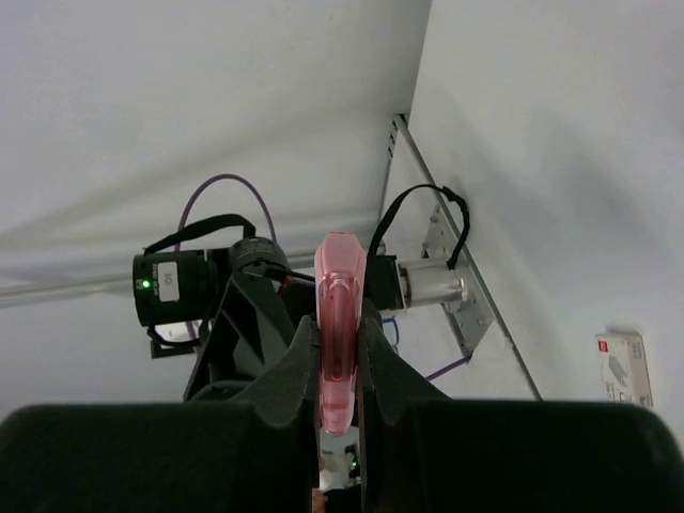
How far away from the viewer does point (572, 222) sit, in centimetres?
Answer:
Looks like 36.3 centimetres.
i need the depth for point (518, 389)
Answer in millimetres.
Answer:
Point (518, 389) sits about 479 millimetres away.
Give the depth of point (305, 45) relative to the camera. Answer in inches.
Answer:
I'd estimate 25.9 inches.
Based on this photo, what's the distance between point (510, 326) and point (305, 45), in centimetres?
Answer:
Roughly 51.7 centimetres.
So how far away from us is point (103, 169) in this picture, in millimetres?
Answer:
747 millimetres from the camera.
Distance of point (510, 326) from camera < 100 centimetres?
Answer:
yes
